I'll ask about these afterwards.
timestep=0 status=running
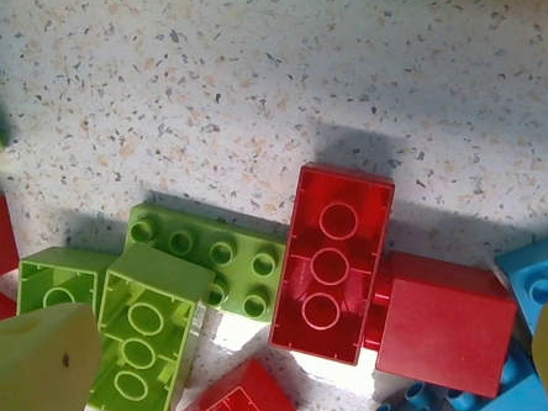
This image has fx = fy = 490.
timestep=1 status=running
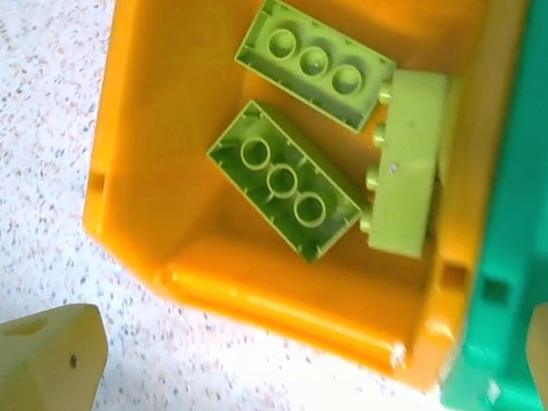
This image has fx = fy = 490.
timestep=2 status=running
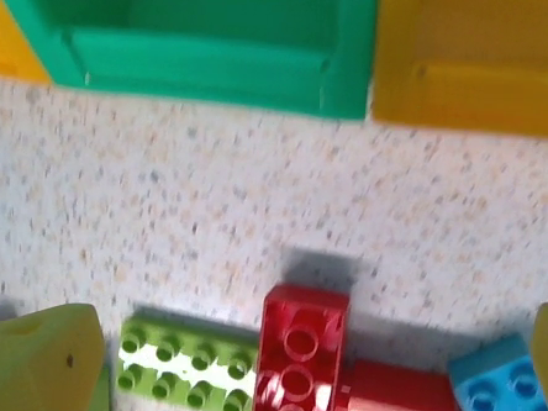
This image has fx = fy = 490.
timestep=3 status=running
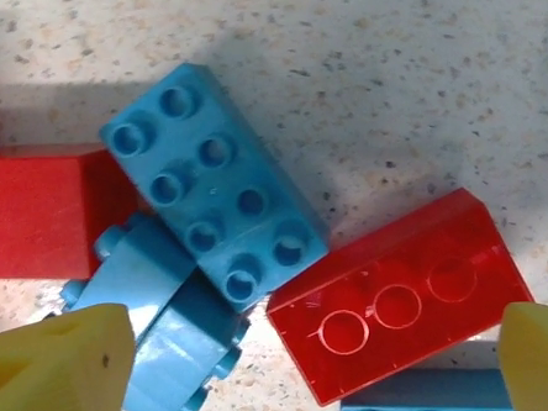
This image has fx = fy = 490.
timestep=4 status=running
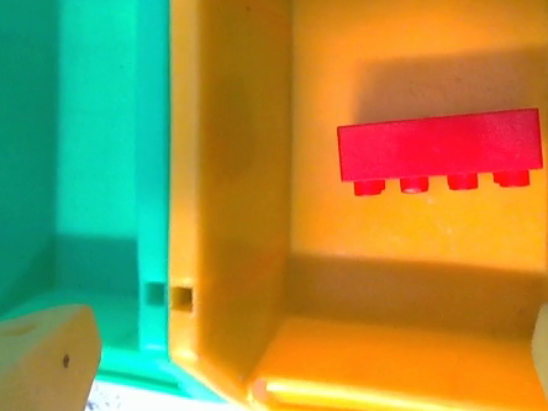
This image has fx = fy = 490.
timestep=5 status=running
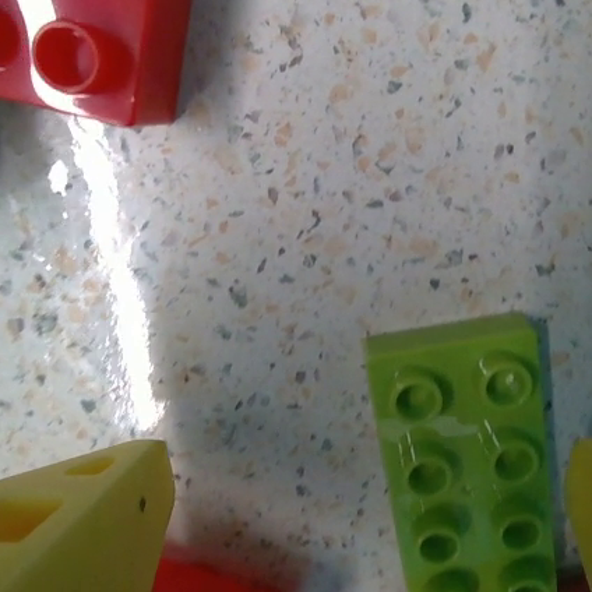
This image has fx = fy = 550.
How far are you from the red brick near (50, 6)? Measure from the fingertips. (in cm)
8
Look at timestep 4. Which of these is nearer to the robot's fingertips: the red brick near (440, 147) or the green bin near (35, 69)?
red brick
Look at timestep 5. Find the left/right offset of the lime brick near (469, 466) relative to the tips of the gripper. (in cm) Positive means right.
+2
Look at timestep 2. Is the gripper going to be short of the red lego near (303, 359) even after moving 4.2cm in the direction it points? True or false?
true
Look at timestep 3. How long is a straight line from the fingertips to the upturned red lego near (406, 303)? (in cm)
4
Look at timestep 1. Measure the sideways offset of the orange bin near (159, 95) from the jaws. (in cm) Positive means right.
-5
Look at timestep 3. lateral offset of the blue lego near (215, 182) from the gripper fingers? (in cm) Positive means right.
-3
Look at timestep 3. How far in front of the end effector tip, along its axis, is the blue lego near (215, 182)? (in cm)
4
